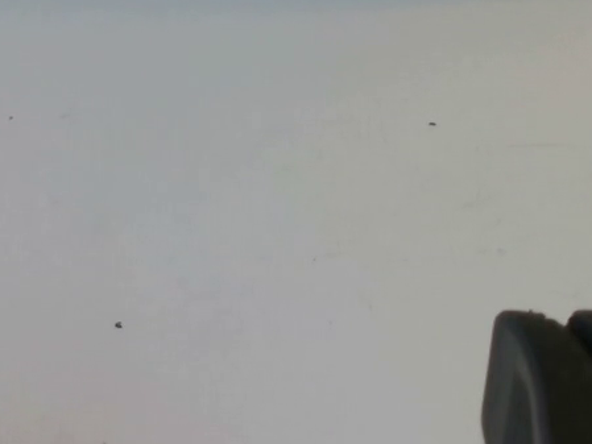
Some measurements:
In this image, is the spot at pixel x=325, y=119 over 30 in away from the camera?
nope
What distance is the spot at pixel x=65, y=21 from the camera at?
404 mm, roughly.
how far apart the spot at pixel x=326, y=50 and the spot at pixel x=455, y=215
Close to 124 mm.
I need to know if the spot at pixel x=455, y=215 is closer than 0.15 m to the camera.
nope
